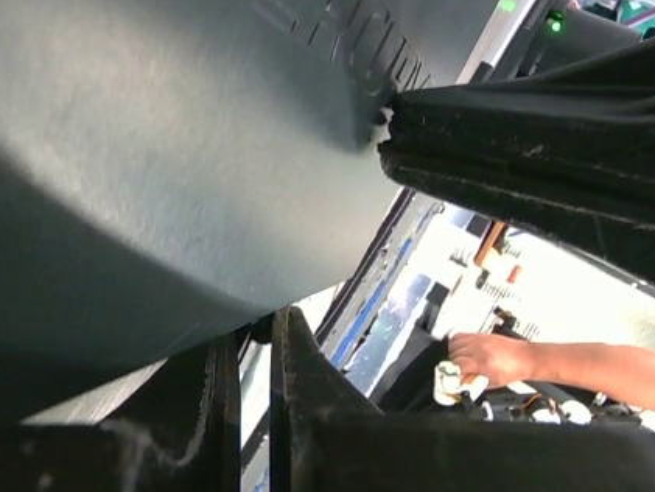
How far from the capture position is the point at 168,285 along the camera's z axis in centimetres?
7.4

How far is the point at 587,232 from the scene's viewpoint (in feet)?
0.309

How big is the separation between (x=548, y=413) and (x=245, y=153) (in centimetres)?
4.6

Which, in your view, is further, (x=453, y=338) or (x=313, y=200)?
(x=453, y=338)

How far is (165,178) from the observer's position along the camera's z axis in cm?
5.9

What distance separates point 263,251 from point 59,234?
5.0 cm

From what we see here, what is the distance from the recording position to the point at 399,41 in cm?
10.3

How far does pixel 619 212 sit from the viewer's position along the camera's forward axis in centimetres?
9.1

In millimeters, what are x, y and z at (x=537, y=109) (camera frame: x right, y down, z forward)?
(33, -21, 97)

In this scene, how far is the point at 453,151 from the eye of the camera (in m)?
0.103

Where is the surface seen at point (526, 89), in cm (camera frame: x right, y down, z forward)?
(3.7, -2.9, 11.6)

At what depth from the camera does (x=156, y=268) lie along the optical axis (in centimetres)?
6.9

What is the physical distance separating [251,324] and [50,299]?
0.167 feet

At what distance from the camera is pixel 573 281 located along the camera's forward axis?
3354mm

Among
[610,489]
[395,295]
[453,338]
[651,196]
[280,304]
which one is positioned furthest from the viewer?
[453,338]

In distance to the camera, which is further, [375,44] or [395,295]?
[395,295]

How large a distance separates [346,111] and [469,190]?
2.5 centimetres

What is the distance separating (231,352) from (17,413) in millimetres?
63

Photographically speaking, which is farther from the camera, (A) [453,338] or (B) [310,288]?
(A) [453,338]

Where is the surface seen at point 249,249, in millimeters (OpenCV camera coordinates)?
(-12, 1, 91)

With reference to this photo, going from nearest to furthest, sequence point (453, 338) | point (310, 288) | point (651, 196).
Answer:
point (651, 196), point (310, 288), point (453, 338)

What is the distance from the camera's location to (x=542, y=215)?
0.097 m

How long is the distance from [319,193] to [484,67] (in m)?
0.278
